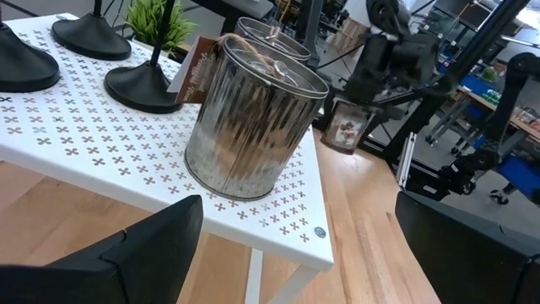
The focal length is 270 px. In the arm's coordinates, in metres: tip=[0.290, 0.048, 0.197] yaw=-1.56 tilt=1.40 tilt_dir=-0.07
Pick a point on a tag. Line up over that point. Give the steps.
Tag: at (191, 80)
Spot straight below the gripper: (238, 295)
Gap right in the picture ≈ -0.067 m
Gap up in the picture ≈ 0.102 m
Picture right, in the arm's axes = (cos(yaw), sin(yaw)) = (cos(-1.56), sin(-1.56)) = (0.011, -1.000)
Picture up, in the arm's axes = (-sin(yaw), cos(yaw)) = (1.000, 0.011)
Move = gap right · picture right + gap up · picture up = -0.067 · (0.011, -1.000) + 0.102 · (1.000, 0.011) = (0.101, 0.068) m
Goal = tip + move = (0.290, 0.048) + (0.101, 0.068) = (0.391, 0.116) m
Length of the move = √(0.101² + 0.068²) = 0.122 m
Lined up before moving (within 0.02 m)? 0.122 ≥ 0.02, so no
